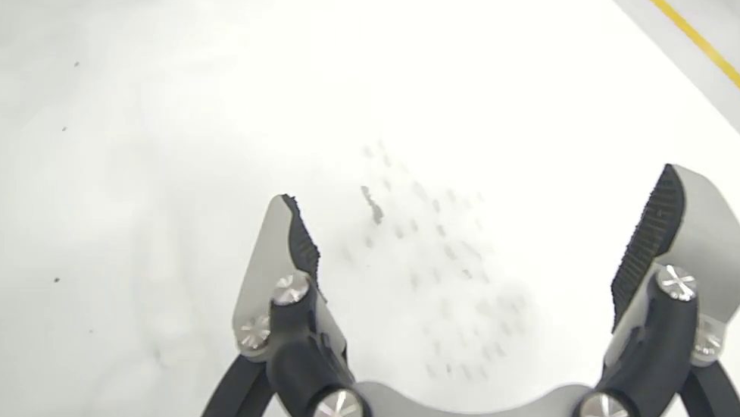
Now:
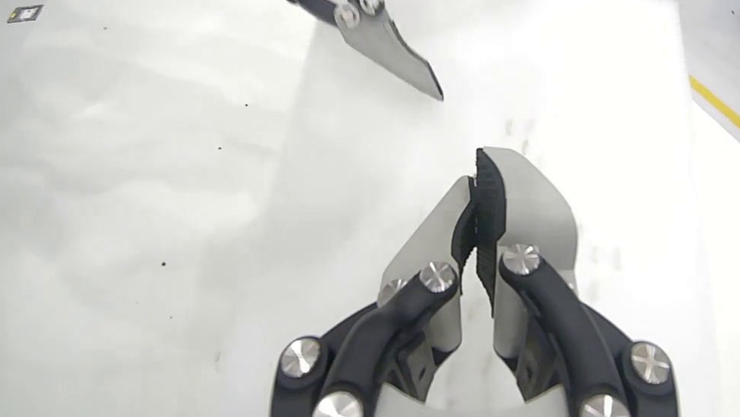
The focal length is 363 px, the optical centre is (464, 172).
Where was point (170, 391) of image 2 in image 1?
[124, 399]
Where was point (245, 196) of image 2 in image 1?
[123, 179]
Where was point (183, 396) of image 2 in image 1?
[140, 399]
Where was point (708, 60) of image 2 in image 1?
out of view
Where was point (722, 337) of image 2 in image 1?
[615, 213]
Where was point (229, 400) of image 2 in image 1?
[187, 389]
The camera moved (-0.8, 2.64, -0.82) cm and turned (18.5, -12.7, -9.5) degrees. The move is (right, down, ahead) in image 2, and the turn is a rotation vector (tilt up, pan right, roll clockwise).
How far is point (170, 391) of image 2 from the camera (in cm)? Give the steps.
Same point in image 1: (124, 399)
Lens distortion: too large to triangulate
Estimated depth: about 15.2 cm
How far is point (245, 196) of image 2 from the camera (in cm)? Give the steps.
Same point in image 1: (123, 179)
Lens distortion: too large to triangulate
Estimated depth: about 22.6 cm
